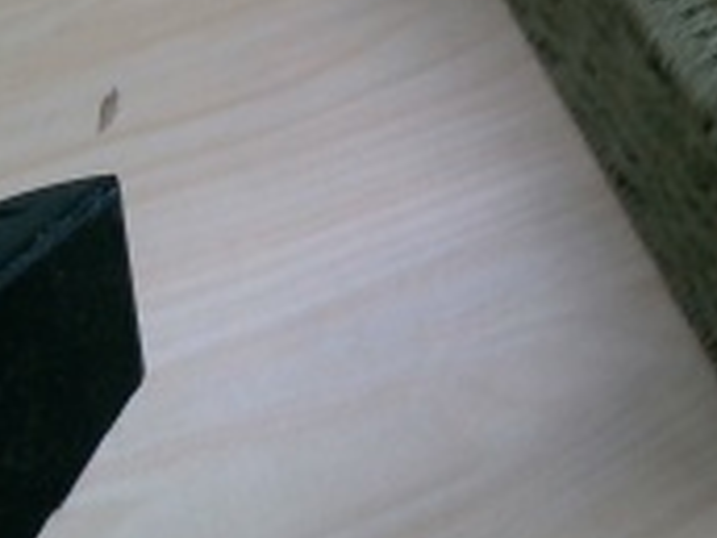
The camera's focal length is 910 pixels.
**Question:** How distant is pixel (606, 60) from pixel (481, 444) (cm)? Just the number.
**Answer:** 10.7

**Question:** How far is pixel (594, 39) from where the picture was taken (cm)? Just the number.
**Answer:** 23.5

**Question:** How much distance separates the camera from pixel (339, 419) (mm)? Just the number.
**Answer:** 246

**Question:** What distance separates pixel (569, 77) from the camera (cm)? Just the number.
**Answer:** 26.5

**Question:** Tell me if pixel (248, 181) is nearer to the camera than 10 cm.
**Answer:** nope

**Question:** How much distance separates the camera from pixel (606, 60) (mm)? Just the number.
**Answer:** 232

